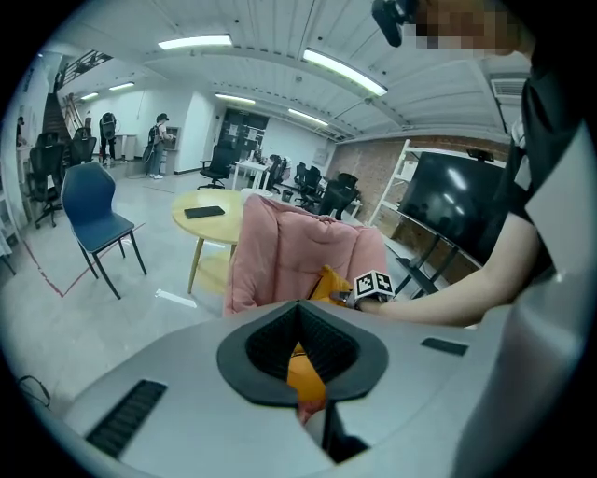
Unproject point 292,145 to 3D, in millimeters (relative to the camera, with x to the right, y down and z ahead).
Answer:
(-139, -3137, 4485)

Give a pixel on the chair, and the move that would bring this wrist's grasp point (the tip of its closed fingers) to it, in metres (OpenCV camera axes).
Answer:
(279,244), offset (-0.069, -0.016, 0.391)

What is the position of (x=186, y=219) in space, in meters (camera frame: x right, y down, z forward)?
(-0.415, -0.052, 0.449)

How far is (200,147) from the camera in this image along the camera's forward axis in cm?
329.8

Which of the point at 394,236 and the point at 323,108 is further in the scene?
the point at 323,108

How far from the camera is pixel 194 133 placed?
9.260 feet

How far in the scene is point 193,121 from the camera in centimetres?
257.5

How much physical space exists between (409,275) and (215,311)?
171.4 centimetres

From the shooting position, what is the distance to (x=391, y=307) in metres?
0.278

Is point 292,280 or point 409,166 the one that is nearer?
point 292,280

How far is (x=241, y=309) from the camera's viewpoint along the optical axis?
31.5 cm

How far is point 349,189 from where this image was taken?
1.743m

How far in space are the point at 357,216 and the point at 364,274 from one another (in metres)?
3.196

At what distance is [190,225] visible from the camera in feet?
1.428

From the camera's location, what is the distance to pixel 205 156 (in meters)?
3.736

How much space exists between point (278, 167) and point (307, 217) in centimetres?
364.4

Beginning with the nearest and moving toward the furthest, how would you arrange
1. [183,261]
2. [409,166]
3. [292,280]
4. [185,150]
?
[292,280] < [183,261] < [409,166] < [185,150]

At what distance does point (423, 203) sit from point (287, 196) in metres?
3.101
